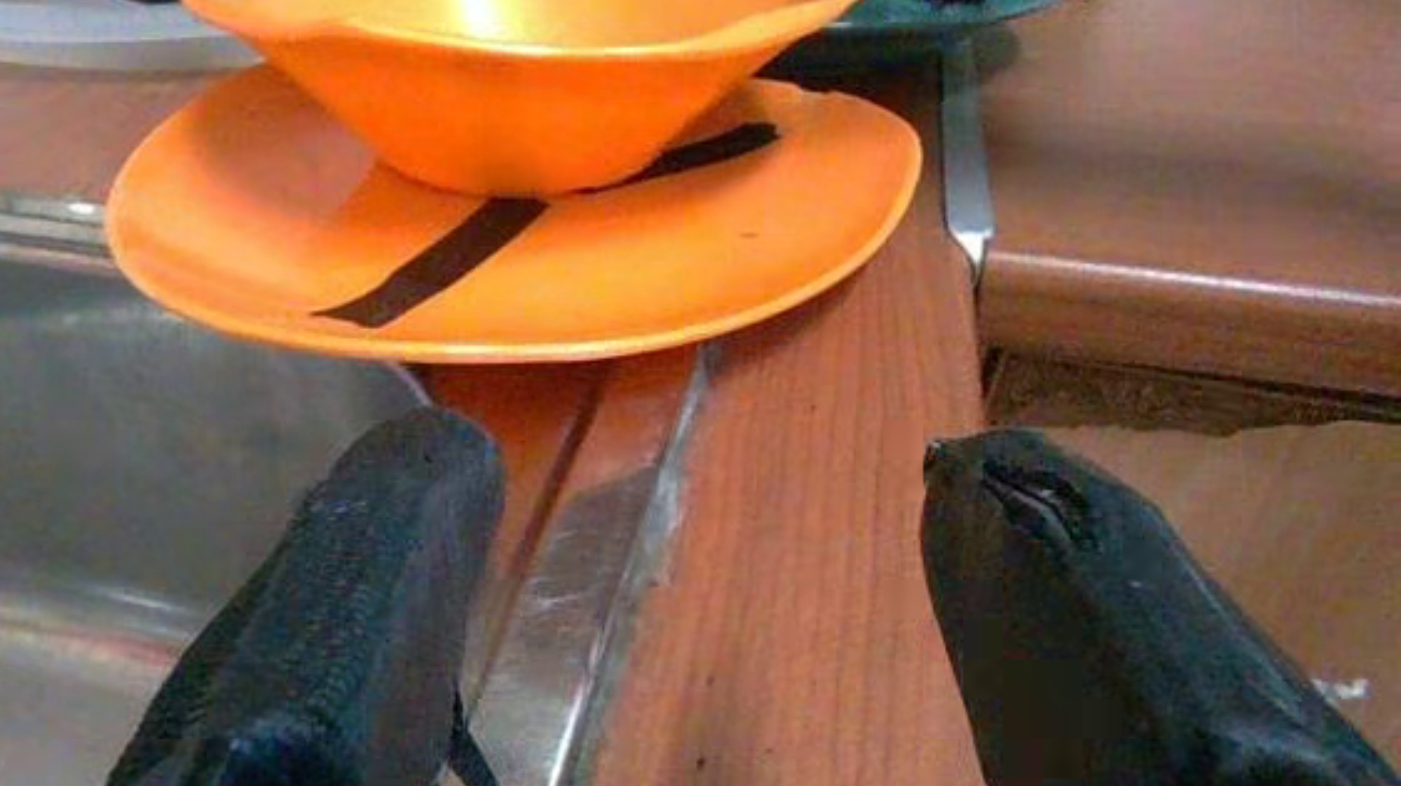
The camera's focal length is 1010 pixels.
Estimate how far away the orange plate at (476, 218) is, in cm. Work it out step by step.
Real span ≈ 19.5 cm
Opposite edges: (110, 208), (891, 230)
Apparent span = √((891 − 110)² + (230 − 208)²) = 781 px
Distance = focal length × real span / apparent span = 1010 × 19.5 / 781 = 25.2 cm
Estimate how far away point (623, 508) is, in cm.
19.5
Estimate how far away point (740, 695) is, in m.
0.166
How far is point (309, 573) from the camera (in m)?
0.070
